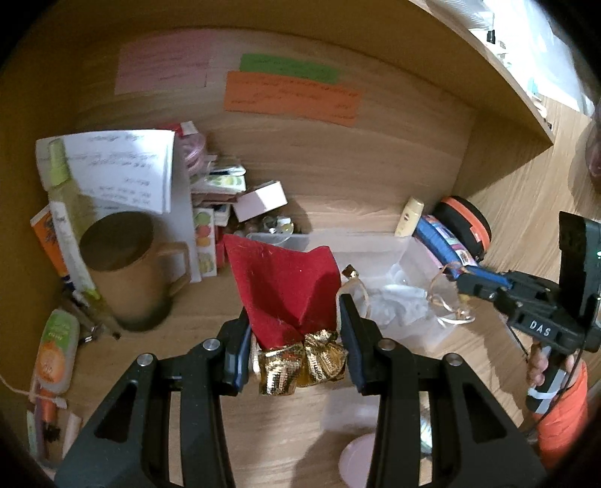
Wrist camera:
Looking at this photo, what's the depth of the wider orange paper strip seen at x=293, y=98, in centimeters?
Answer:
29.5
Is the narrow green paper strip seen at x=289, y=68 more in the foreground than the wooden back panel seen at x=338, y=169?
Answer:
Yes
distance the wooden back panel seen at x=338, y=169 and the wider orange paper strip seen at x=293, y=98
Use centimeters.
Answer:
14.7
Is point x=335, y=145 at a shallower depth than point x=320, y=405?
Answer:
No
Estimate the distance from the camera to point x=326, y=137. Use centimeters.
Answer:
34.6
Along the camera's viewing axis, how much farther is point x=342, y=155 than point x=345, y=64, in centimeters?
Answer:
9.9
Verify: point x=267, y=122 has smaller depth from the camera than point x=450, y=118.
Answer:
Yes
